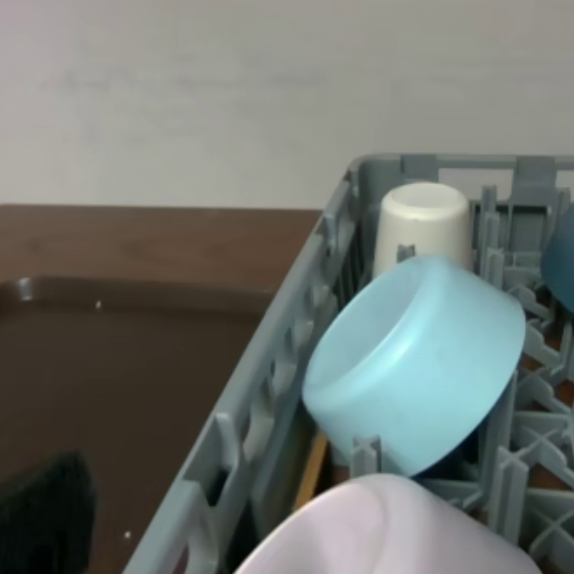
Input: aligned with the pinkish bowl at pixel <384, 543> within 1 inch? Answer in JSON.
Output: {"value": false}
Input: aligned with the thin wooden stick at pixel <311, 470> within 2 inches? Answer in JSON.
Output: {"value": false}
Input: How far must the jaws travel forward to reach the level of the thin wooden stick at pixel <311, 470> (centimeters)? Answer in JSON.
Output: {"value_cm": 15.1}
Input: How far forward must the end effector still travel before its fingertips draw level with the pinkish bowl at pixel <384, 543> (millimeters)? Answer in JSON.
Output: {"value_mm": 42}
